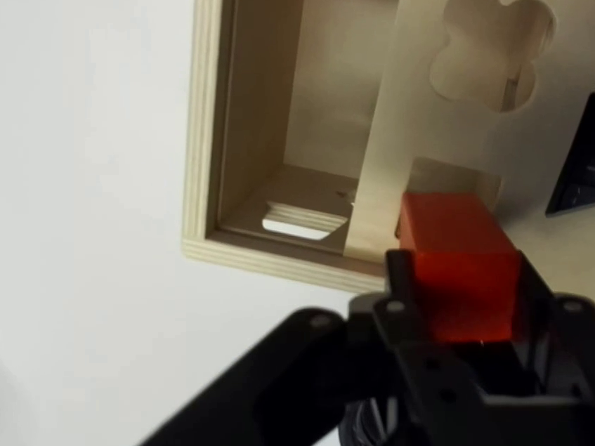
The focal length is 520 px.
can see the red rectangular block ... Yes
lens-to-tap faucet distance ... Tap faucet not visible
